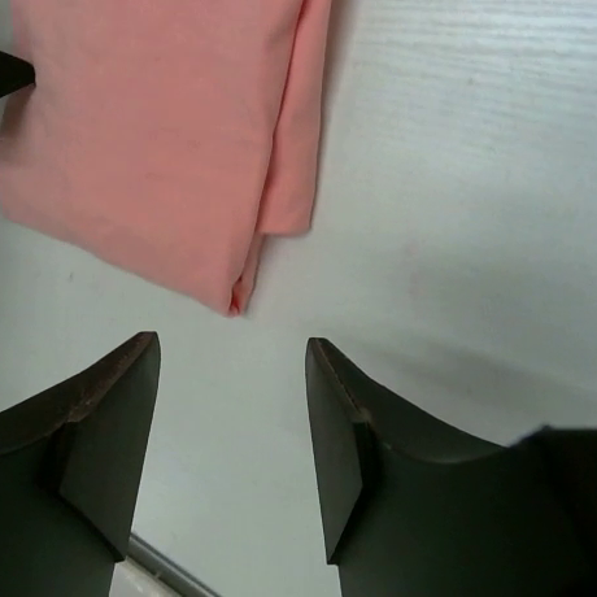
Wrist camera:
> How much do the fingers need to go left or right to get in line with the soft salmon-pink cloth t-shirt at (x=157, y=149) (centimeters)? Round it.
5 cm left.
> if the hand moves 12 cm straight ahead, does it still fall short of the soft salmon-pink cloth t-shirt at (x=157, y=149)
Yes.
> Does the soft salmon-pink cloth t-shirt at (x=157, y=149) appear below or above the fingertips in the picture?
Above.
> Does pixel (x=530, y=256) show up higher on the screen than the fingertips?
Yes.
